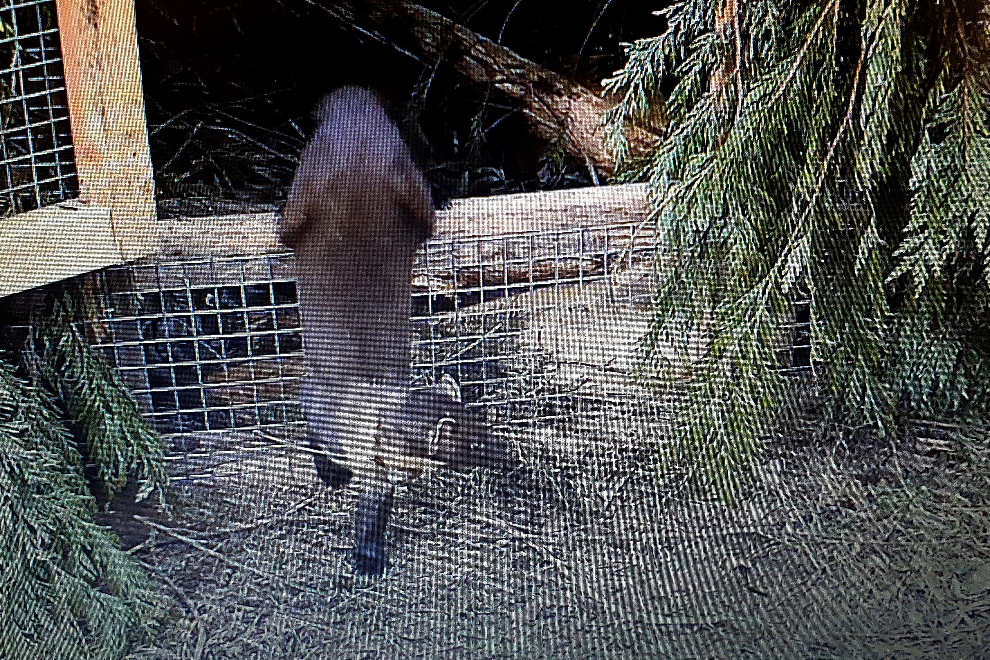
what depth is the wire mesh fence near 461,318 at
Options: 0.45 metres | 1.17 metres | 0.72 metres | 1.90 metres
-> 1.90 metres
